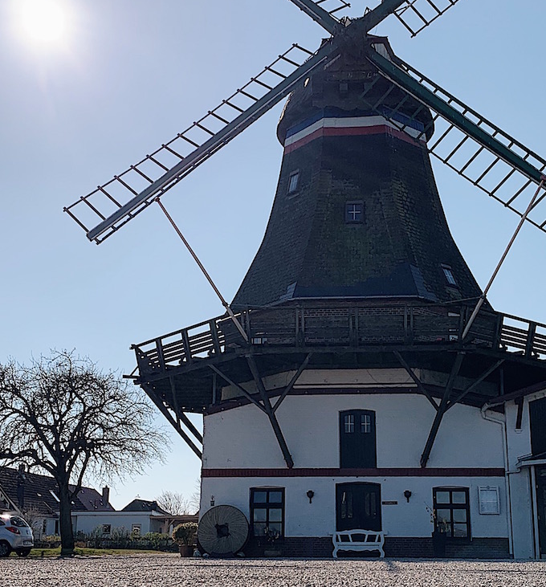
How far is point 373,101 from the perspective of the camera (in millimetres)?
25054

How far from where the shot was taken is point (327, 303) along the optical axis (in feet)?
73.6

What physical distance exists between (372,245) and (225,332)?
454 cm

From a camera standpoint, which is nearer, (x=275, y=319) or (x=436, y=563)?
(x=436, y=563)

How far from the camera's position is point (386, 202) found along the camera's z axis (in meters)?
24.2

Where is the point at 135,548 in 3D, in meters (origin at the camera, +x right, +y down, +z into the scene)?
(-5.47, 10.16, 36.89)

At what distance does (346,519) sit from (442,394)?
12.8 ft

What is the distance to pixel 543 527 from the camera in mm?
21348

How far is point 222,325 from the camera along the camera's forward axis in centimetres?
2243

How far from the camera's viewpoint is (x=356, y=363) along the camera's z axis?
22.9 m

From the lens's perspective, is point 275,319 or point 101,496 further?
point 101,496

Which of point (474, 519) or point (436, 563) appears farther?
point (474, 519)

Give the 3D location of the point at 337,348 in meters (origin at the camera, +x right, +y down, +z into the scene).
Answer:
(1.52, 1.30, 21.37)

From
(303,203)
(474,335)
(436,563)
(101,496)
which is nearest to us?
(436,563)

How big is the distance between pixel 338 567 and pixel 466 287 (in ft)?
34.7

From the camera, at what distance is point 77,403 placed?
33042 mm

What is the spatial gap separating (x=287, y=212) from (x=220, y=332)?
4.80 m

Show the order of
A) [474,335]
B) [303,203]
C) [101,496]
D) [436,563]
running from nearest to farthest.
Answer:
[436,563] → [474,335] → [303,203] → [101,496]

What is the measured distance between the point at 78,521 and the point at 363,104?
135 feet

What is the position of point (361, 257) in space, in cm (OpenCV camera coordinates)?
(231, -94, 2358)

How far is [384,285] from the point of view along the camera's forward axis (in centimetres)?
2295

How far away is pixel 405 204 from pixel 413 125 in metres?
2.65

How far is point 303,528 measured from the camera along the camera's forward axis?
22.8 meters
